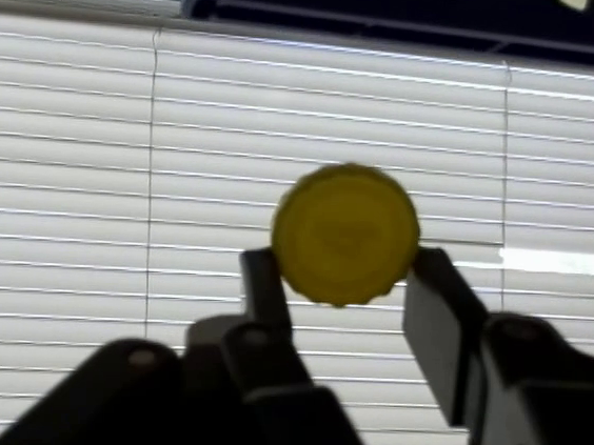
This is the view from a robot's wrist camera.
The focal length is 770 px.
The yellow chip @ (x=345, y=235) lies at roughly 159 mm from the camera.
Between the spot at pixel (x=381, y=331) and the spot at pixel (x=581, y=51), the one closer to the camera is the spot at pixel (x=581, y=51).
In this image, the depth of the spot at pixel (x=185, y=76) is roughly 650 mm.
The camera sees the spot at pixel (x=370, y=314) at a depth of 684 mm.
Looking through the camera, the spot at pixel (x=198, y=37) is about 654 mm away.
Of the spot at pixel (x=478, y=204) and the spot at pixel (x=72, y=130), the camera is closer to the spot at pixel (x=72, y=130).
